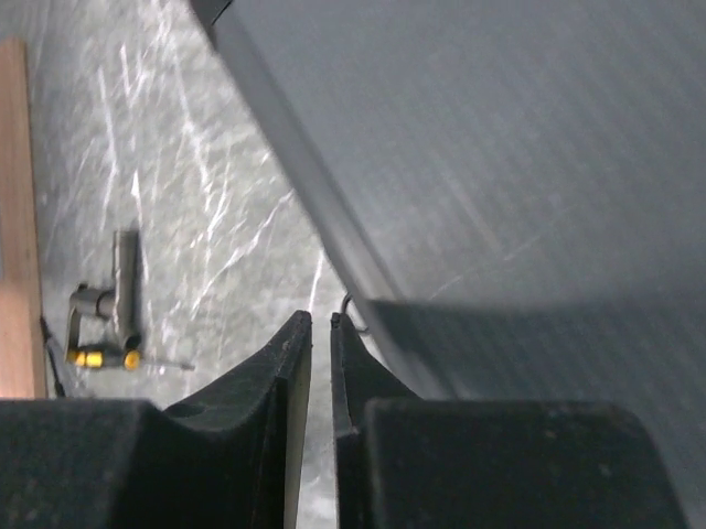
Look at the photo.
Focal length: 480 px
Operator: Let me know the depth of the spot at (332, 229). (Unit: inches)
Robot: 7.3 inches.
Operator: How much farther from the camera is the spot at (406, 356) than the spot at (637, 406) in inches?
Robot: 1.6 inches.
Operator: I need to know if the spot at (380, 66) is closer than 9 inches to the camera. (Y/N)
Robot: Y.
Operator: What distance separates the spot at (332, 229) from the spot at (380, 66) in inches?
Robot: 2.4 inches.
